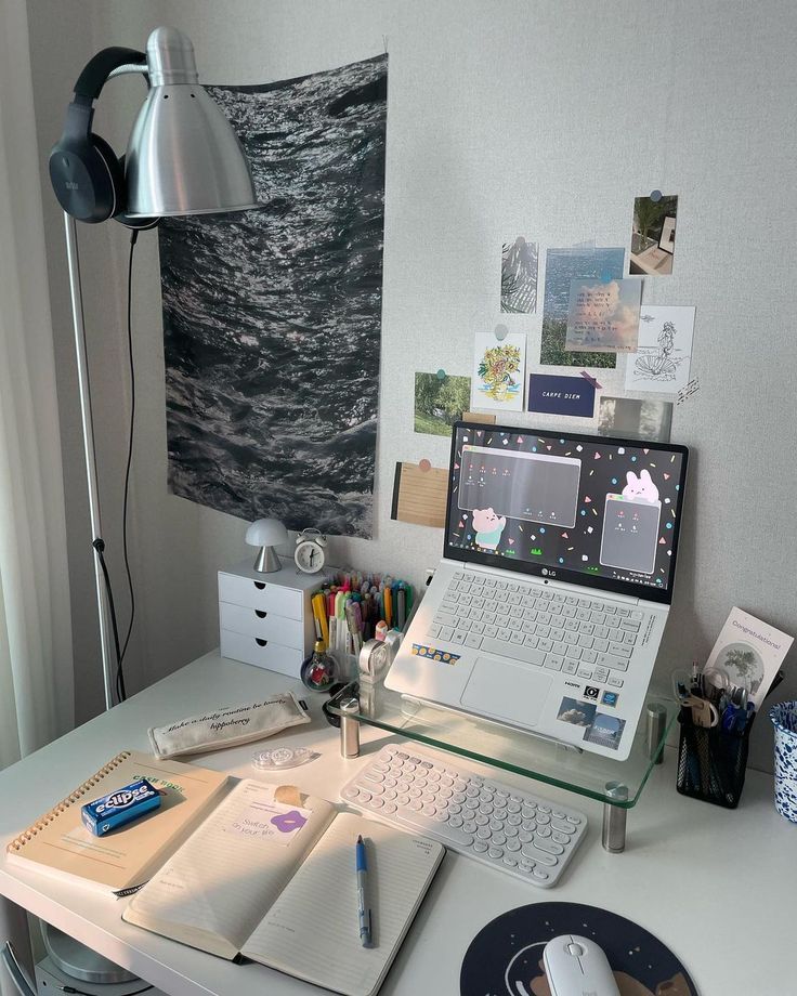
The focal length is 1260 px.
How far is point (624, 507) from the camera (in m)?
1.542
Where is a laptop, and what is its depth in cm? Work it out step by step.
Location: (548, 585)
Endpoints: (512, 724), (587, 435)
Size in the image = √((587 - 512)² + (724 - 435)²) = 299 px
Real size ≈ 36.9 cm
Distance from the camera = focal length · real size / size in the image = 1260 · 36.9 / 299 = 155.5 cm
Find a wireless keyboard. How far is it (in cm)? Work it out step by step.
Location: (470, 814)
Endpoints: (360, 773), (574, 851)
Size in the image = √((574 - 360)² + (851 - 773)²) = 228 px
Real size ≈ 25.9 cm
Distance from the camera = focal length · real size / size in the image = 1260 · 25.9 / 228 = 143.1 cm
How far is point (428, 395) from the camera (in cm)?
168.4
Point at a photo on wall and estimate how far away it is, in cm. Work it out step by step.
Location: (283, 312)
Endpoints: (260, 516), (312, 75)
Size in the image = √((312 - 260)² + (516 - 75)²) = 444 px
Real size ≈ 63.3 cm
Distance from the camera = focal length · real size / size in the image = 1260 · 63.3 / 444 = 179.6 cm
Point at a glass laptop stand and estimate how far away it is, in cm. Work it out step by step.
Location: (515, 746)
Endpoints: (324, 707), (649, 775)
Size in the image = √((649 - 324)² + (775 - 707)²) = 332 px
Real size ≈ 38.5 cm
Distance from the camera = focal length · real size / size in the image = 1260 · 38.5 / 332 = 146.1 cm
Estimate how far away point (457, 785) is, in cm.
147.0
